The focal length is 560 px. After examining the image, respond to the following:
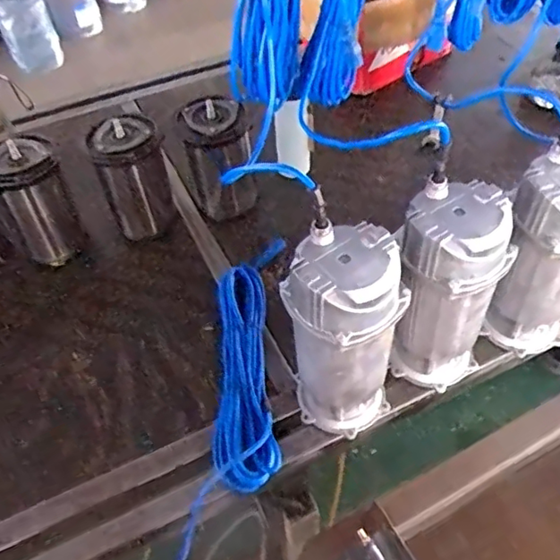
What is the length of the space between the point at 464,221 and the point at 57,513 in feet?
2.110

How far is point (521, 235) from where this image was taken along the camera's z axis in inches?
28.19

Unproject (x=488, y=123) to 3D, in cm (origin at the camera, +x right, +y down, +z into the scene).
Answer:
(44.6, -33.5, 118.6)

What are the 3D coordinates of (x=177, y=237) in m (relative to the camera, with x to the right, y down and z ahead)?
(-0.195, -0.081, 1.059)

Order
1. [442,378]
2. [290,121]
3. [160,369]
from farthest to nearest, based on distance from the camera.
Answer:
[290,121]
[160,369]
[442,378]

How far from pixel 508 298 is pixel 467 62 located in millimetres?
871

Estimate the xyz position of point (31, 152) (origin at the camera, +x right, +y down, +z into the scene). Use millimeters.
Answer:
(-403, -207, 902)

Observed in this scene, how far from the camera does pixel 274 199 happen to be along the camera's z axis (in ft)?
3.505

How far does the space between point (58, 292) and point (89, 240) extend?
0.362 feet

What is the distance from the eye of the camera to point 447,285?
0.650m

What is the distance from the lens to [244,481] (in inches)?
28.85

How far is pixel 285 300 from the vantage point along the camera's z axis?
0.655m

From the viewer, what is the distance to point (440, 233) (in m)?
0.626

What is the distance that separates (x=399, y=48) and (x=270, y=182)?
560 mm

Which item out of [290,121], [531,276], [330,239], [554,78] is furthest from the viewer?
[554,78]

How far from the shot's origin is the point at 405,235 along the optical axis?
684 millimetres

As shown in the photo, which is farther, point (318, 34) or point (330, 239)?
point (318, 34)

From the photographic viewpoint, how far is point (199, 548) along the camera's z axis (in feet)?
4.328

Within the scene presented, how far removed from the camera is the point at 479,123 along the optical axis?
1.212m

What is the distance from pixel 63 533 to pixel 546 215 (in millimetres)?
750

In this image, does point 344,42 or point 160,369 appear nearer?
point 344,42

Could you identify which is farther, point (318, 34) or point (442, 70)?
point (442, 70)

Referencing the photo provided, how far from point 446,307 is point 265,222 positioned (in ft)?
1.632
